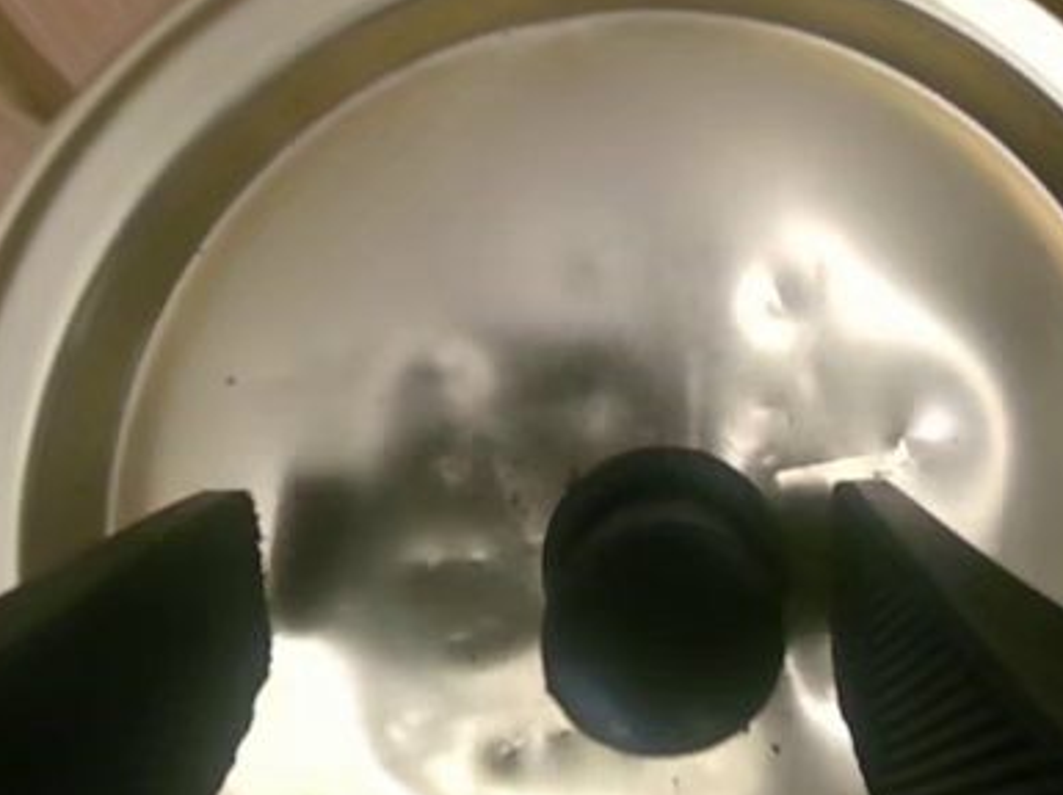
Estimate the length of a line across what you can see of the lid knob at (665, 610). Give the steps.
True span ~ 3.2 cm
Endpoints: (665, 448), (665, 754)
Span in the image = 754 - 448 = 306 px
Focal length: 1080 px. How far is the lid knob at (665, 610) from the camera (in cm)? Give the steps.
Depth = focal length * true span / span in the image = 1080 * 3.2 / 306 = 11.3 cm
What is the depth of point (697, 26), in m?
0.13
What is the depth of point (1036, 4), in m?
0.13
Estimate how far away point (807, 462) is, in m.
0.13
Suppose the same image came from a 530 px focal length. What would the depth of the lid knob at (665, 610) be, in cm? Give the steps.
Depth = focal length * true span / span in the image = 530 * 3.2 / 306 = 5.5 cm
